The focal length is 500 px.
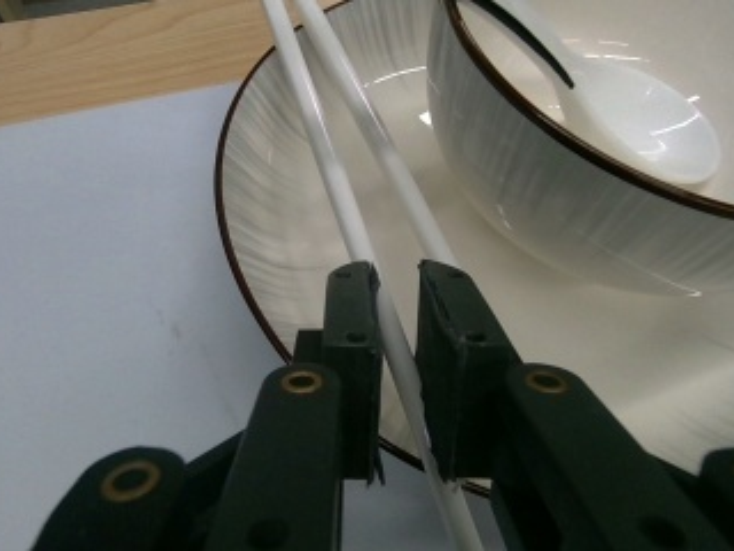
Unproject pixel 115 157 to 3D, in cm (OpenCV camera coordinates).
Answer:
(-8.6, -4.0, 16.4)

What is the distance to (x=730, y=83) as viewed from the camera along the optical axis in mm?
146

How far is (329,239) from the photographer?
0.14 metres

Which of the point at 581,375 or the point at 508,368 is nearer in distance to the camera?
the point at 508,368

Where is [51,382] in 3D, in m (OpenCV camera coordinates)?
(-0.083, 0.028, 0.125)

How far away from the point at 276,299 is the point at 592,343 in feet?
0.29

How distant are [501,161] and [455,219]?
57 mm

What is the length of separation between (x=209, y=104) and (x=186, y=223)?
5.4 cm

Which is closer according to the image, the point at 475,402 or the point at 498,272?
the point at 475,402

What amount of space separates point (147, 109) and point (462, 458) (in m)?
0.16

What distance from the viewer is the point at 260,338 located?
137 millimetres

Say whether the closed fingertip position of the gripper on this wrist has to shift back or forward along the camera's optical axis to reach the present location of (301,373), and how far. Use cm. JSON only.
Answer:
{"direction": "back", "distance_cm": 4.2}

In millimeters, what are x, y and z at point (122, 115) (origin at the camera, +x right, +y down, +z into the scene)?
(-88, -57, 174)

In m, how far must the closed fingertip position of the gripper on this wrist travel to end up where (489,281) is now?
0.05

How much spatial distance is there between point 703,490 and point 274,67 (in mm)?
140

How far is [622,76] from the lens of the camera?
0.478ft

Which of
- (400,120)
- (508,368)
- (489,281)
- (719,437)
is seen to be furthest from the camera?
(400,120)

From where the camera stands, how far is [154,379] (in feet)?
0.42

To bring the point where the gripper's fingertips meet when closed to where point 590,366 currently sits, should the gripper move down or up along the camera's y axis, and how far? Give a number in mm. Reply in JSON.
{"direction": "down", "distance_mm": 18}

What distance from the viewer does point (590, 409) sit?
6.5 cm

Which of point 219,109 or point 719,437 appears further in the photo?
point 219,109

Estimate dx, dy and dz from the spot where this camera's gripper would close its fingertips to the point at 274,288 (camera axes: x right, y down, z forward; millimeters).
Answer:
(-28, -3, 7)

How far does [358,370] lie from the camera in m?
0.07

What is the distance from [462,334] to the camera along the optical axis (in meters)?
0.08

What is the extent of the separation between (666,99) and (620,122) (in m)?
0.02

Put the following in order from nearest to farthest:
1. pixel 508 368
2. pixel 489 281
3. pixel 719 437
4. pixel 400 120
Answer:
pixel 508 368 < pixel 719 437 < pixel 489 281 < pixel 400 120

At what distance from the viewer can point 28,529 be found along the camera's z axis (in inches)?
4.28
